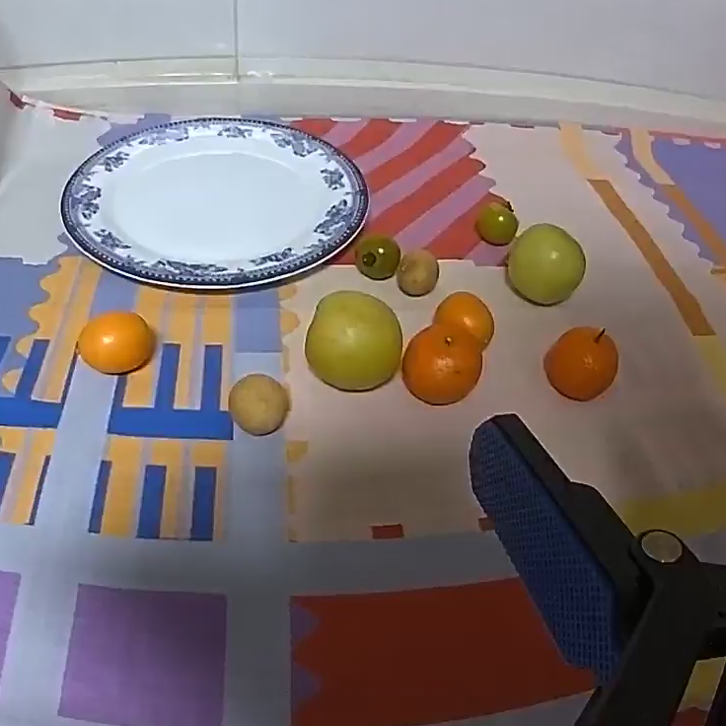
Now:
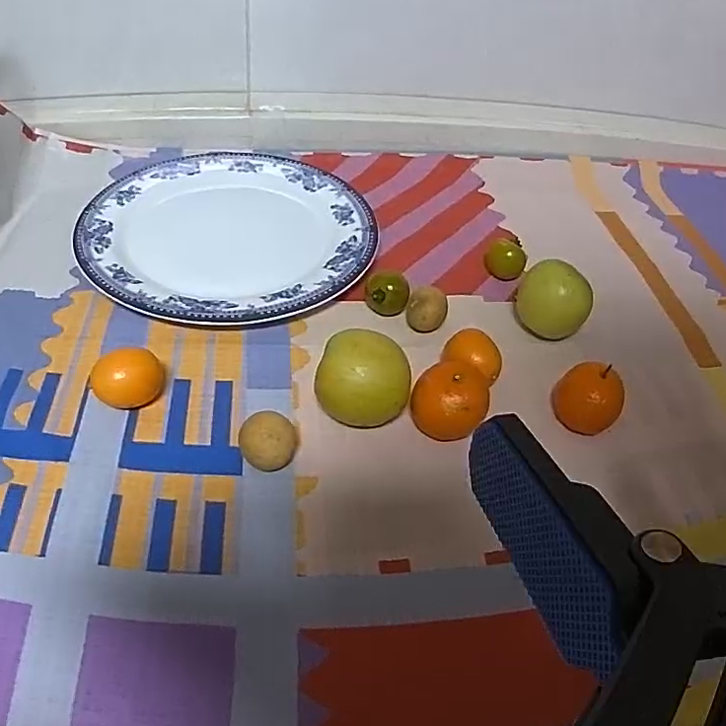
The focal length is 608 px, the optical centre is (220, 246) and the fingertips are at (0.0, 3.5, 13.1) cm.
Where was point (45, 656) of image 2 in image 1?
[35, 626]
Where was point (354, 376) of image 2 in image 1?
[345, 339]
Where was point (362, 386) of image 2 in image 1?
[353, 349]
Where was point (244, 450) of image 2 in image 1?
[234, 414]
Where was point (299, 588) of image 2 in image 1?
[290, 554]
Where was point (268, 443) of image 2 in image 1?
[258, 407]
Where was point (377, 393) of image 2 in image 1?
[368, 355]
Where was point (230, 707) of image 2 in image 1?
[222, 677]
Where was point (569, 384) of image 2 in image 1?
[562, 349]
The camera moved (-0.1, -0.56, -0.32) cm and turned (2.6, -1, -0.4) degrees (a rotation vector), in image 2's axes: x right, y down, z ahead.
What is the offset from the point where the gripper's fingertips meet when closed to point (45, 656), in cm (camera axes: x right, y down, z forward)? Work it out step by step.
In image 1: (35, 626)
Lens distortion: too large to triangulate
Depth by eye ≈ 20.2 cm
Right of the camera ≈ -7.2 cm
Down from the camera ≈ 16.9 cm
Offset = (right, down, depth) − fingertips = (-7.2, 16.9, 20.2) − (0.0, 3.5, 13.1) = (-7.2, 13.4, 7.1) cm
Is that point where the fingertips would close? no
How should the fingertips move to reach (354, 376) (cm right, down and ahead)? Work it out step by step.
In image 1: (345, 339)
Lens distortion: small
With the camera's turn undone = (345, 339) rotated by (-2.6, 1, 0.4) degrees = (356, 369)
Disparity in y = 369 − 376 = -7 px, too small to triangulate
Depth by eye ≈ 28.4 cm
Right of the camera ≈ 6.5 cm
Down from the camera ≈ 6.3 cm
Offset = (right, down, depth) − fingertips = (6.5, 6.3, 28.4) − (0.0, 3.5, 13.1) = (6.5, 2.8, 15.3) cm
Is that point where the fingertips would close? no
